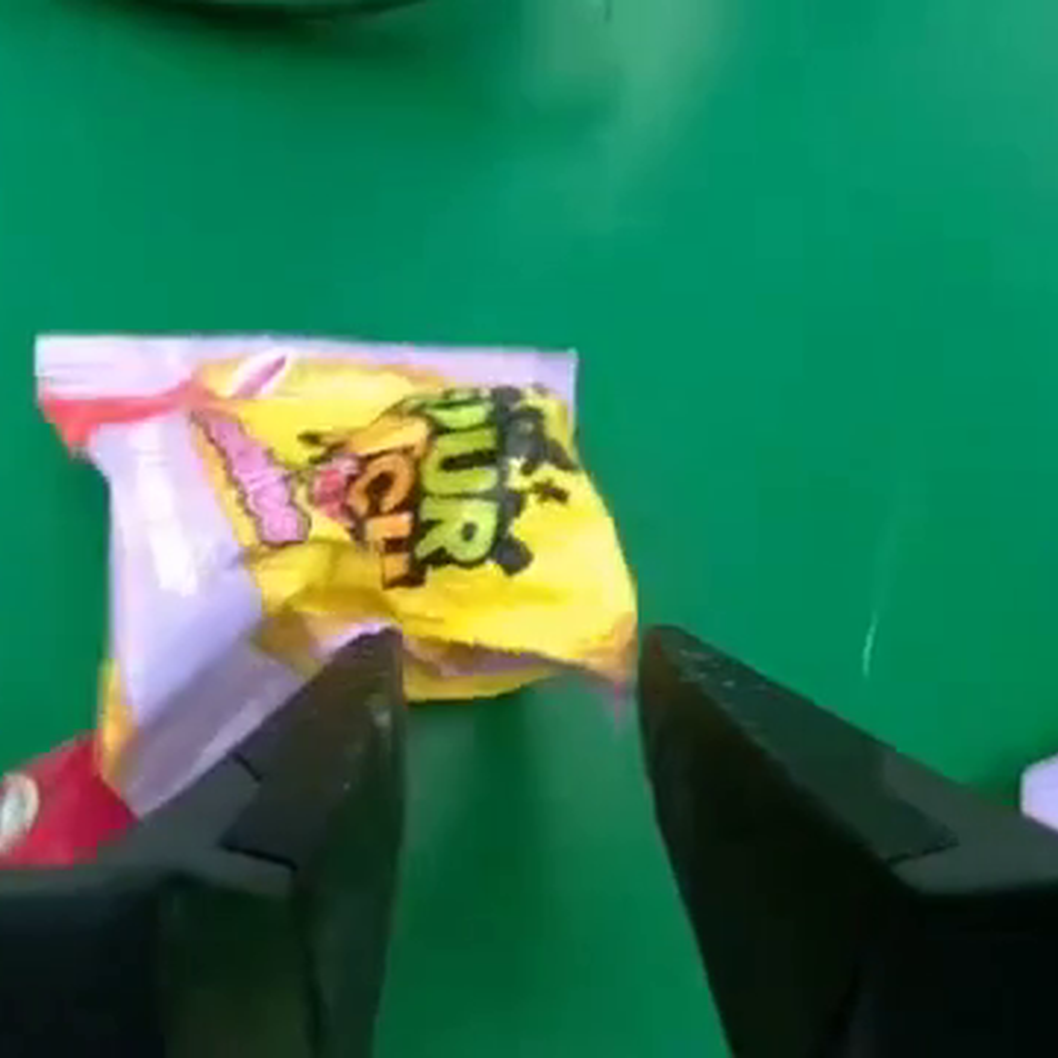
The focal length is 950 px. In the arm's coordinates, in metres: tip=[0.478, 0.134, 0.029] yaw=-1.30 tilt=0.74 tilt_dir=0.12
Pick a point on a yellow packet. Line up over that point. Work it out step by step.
Yellow packet: at (371, 530)
Going straight down, the gripper lands at: (512, 686)
Offset right in the image ≈ -0.017 m
Offset up in the image ≈ 0.014 m
Image right, in the arm's axes = (cos(yaw), sin(yaw)) = (cos(-1.30), sin(-1.30)) = (0.267, -0.964)
Image up, in the arm's axes = (-sin(yaw), cos(yaw)) = (0.964, 0.267)
Move = offset right × image right + offset up × image up = -0.017 × (0.267, -0.964) + 0.014 × (0.964, 0.267) = (0.009, 0.020) m
Target = tip + move = (0.478, 0.134) + (0.009, 0.020) = (0.487, 0.154) m
Distance to move = √(0.009² + 0.020²) = 0.022 m
Lined up before moving (within 0.02 m)? 0.022 ≥ 0.02, so no
